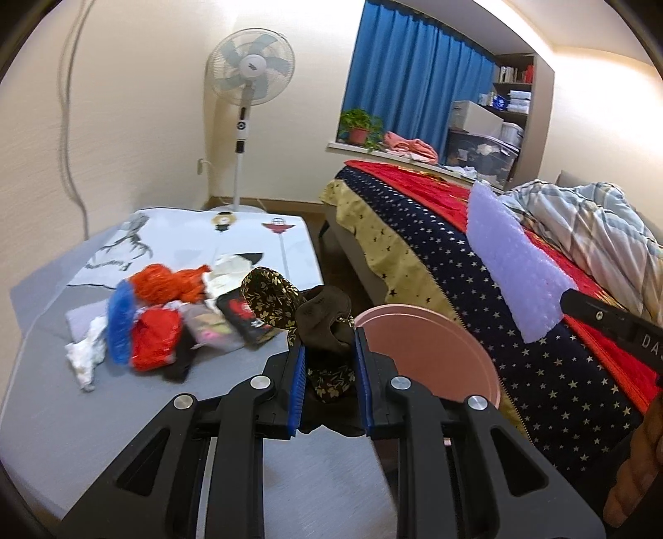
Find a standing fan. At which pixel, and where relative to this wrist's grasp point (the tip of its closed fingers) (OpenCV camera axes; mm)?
(248, 82), offset (-411, -968, 837)

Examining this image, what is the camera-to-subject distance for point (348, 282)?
1158 mm

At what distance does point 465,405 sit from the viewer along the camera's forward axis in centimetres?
6.3

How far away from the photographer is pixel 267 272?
13.9 cm

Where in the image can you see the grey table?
[62,414]

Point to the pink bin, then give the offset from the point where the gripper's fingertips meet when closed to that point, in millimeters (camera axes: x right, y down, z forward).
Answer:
(431,357), offset (182, 124, 293)

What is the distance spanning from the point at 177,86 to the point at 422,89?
7.247 ft

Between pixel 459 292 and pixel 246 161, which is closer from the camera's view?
pixel 459 292

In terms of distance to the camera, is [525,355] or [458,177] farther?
[458,177]

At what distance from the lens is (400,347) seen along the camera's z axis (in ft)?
1.431

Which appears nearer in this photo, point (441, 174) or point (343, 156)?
point (343, 156)

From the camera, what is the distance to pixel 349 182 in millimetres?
1010

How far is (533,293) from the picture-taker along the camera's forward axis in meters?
0.151

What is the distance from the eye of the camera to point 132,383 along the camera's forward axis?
19.4cm

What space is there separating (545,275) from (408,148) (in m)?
1.865

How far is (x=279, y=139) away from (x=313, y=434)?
62.37 inches

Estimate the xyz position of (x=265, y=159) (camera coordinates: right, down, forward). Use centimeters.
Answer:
(-41.4, -69.8, 146.7)

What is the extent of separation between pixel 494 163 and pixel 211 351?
2560 mm

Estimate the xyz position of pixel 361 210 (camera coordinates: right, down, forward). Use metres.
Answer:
(0.105, -0.209, 0.860)

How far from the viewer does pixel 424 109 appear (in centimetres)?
204.0
